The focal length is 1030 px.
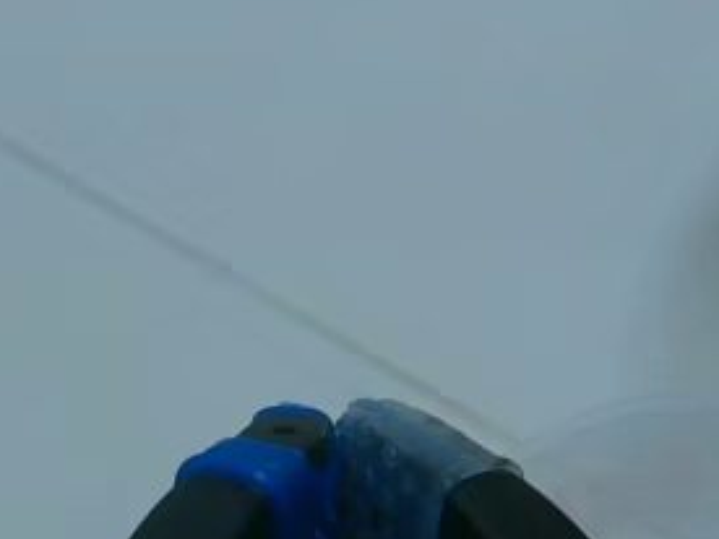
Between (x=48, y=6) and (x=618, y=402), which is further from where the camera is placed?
(x=48, y=6)

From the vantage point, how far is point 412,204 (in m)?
0.320

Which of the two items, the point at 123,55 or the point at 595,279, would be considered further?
the point at 123,55

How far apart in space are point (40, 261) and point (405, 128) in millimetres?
127

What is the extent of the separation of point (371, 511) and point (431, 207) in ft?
0.687

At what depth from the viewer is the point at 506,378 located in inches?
11.25

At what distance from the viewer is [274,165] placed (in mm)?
338

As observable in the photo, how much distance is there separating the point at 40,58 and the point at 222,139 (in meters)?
0.089

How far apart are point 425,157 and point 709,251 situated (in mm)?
87

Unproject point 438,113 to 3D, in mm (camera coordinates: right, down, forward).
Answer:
(24, -48, 334)

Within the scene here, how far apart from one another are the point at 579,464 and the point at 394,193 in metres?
0.102

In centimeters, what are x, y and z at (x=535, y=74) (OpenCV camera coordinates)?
(5.3, -5.9, 33.4)

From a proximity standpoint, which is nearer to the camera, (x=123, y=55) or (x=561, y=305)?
(x=561, y=305)

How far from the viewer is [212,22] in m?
0.374

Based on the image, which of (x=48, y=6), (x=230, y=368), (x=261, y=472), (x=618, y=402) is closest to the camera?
(x=261, y=472)

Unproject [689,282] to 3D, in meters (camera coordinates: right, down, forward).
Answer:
(0.088, 0.004, 0.290)

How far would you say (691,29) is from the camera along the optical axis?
331 mm

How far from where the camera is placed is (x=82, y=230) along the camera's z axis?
341 millimetres

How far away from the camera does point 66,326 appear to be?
1.062 feet

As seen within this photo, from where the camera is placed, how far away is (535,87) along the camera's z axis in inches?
13.06

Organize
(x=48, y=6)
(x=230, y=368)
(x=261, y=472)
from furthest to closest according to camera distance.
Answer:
(x=48, y=6)
(x=230, y=368)
(x=261, y=472)

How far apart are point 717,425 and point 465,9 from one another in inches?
6.31

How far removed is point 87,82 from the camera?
1.227ft
